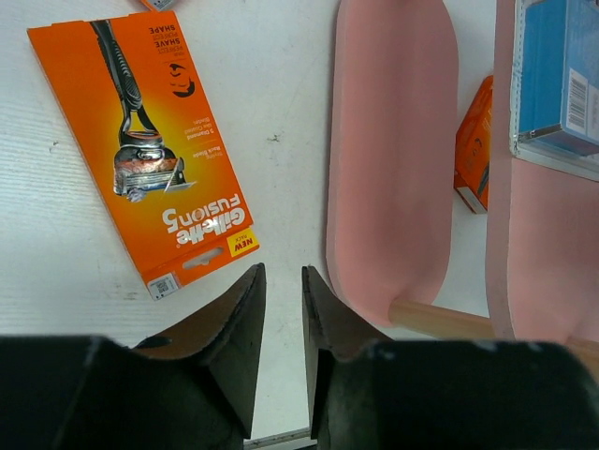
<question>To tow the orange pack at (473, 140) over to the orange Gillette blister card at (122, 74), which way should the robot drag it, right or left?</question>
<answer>left</answer>
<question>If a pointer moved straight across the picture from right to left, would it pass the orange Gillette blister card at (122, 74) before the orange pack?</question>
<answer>no</answer>
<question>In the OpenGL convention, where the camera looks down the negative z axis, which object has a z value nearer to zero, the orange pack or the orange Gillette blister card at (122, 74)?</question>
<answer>the orange Gillette blister card</answer>
